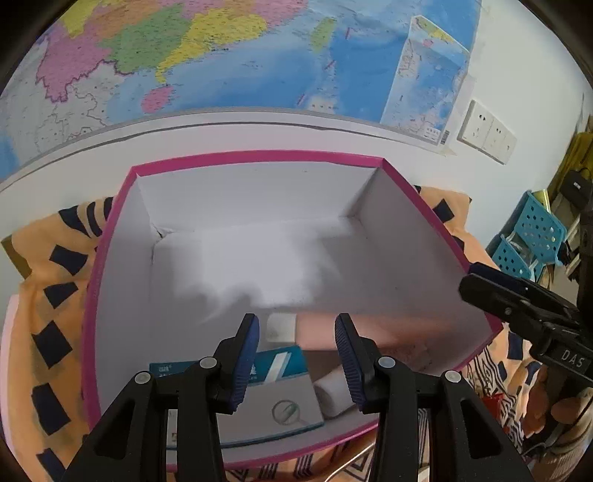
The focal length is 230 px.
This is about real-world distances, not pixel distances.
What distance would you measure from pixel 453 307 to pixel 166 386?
239 mm

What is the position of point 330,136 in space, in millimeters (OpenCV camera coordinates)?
(43, -158, 259)

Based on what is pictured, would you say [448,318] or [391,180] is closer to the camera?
[448,318]

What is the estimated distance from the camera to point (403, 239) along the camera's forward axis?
0.250m

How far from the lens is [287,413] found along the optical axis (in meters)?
0.128

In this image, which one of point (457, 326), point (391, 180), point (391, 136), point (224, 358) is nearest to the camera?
point (224, 358)

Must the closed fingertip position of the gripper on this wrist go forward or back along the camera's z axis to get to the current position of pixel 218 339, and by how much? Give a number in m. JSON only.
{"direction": "forward", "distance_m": 0.066}

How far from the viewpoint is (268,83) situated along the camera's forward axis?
7.46 inches

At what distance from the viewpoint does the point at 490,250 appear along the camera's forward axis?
2.256 feet

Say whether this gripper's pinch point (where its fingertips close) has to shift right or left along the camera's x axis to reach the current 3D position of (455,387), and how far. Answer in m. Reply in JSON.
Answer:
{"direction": "right", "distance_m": 0.056}

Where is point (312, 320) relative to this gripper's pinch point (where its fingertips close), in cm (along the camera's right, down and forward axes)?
(1.3, 1.5, 5.2)

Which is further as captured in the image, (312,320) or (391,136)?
(391,136)

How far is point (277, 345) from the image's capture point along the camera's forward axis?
0.171 m

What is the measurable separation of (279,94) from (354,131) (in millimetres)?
111

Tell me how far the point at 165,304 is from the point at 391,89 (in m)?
0.371

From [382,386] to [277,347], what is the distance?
0.115 m

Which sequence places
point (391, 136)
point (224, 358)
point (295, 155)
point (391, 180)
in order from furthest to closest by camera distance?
point (391, 136) → point (391, 180) → point (295, 155) → point (224, 358)

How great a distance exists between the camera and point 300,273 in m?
0.259

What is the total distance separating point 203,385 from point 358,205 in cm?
30.6

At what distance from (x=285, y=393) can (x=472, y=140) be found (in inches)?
19.23

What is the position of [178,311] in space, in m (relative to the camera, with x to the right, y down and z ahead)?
(-0.120, 0.051, 0.203)

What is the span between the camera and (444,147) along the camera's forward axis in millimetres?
301

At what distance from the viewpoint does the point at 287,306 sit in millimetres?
232

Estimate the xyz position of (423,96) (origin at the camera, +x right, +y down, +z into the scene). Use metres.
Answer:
(0.179, -0.233, 0.224)

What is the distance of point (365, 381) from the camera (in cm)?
7.0

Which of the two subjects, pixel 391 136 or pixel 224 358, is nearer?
pixel 224 358

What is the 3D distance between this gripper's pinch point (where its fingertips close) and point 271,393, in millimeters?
59
